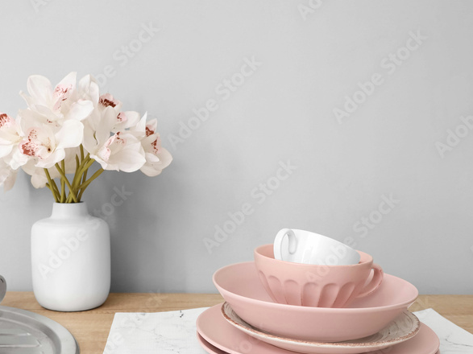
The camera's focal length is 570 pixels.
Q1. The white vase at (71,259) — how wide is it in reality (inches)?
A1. 4.3 inches

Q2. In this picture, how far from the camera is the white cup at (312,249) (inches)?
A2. 25.8 inches

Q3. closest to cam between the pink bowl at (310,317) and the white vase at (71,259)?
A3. The pink bowl

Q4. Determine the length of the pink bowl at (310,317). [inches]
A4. 7.2 inches

